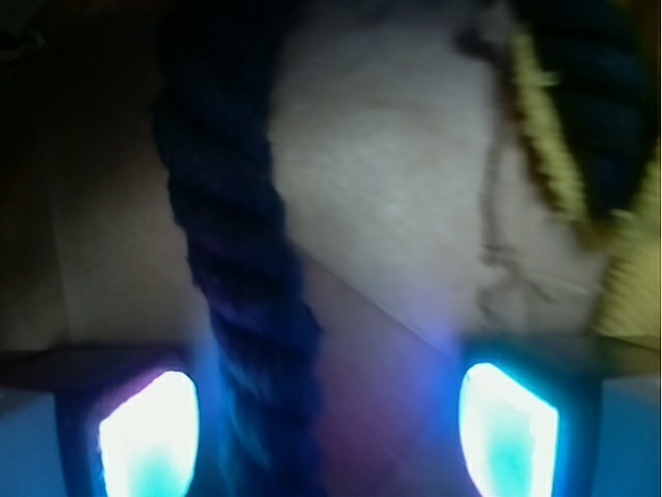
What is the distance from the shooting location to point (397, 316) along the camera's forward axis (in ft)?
0.251

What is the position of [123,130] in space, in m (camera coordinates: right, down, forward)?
(-0.043, -0.028, 0.074)

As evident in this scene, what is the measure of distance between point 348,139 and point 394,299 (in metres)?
0.037

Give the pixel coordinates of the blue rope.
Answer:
[243, 269]

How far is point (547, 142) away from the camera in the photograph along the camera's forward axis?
0.067 metres

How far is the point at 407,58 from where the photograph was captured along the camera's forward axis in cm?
7.2

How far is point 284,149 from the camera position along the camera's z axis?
7.5 cm

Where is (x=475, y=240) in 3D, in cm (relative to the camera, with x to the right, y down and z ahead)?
(3.5, -0.3, 7.4)

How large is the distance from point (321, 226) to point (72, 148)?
6.0 centimetres

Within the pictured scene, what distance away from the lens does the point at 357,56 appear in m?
0.073

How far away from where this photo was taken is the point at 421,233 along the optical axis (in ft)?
0.246

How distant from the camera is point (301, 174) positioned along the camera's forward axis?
75mm

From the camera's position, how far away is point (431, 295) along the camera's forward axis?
0.076 m

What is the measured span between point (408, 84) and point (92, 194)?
0.245ft
